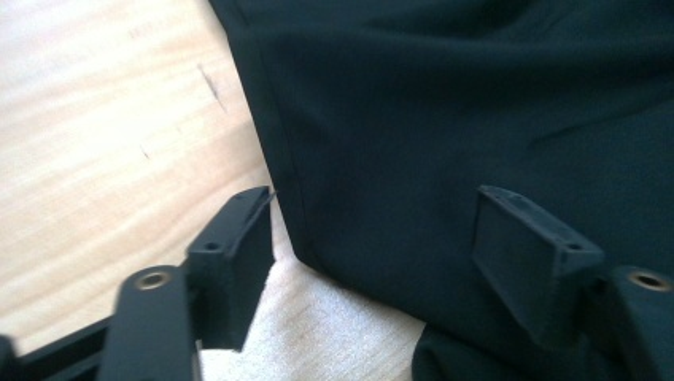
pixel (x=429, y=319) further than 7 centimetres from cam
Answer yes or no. yes
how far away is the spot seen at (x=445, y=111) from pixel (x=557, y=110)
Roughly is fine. That's roughly 5 centimetres.
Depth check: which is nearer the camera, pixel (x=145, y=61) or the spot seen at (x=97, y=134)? Pretty sure it's the spot seen at (x=97, y=134).
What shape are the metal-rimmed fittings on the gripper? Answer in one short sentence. They are round.
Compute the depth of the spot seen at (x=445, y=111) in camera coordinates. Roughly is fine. Looks like 17 centimetres.
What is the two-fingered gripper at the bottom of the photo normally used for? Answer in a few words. Grasping and picking up objects
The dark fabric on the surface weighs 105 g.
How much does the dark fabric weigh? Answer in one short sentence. The dark fabric weighs 105 g.
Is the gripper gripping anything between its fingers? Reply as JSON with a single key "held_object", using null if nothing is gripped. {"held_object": null}
